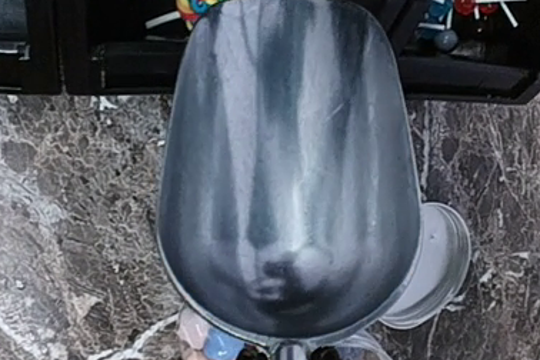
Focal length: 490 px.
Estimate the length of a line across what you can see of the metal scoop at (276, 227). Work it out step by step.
Real size ≈ 5.7 cm
Endpoints: (159, 227), (419, 227)
Size in the image = 419 − 159 = 260 px
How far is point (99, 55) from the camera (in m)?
0.166
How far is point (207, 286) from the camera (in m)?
0.090
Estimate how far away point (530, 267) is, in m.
0.363
